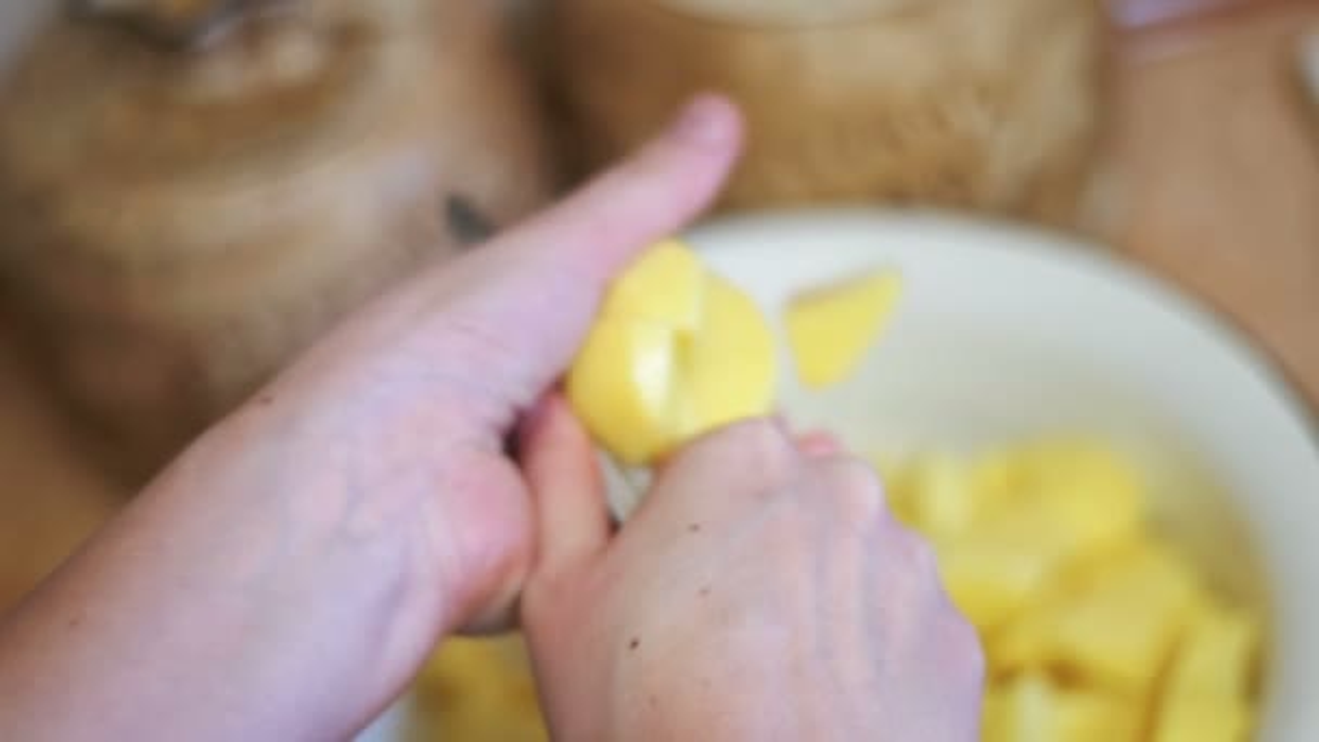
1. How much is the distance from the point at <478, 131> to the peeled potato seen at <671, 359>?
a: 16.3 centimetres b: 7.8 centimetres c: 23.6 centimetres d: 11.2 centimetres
a
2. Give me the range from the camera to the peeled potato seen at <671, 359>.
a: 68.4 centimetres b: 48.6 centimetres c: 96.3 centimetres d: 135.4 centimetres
b
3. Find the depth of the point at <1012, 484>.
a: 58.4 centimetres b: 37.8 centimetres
a
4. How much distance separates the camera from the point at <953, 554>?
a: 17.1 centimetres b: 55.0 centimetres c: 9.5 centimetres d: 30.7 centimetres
b
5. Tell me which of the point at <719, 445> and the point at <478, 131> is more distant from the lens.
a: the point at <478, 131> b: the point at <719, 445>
a
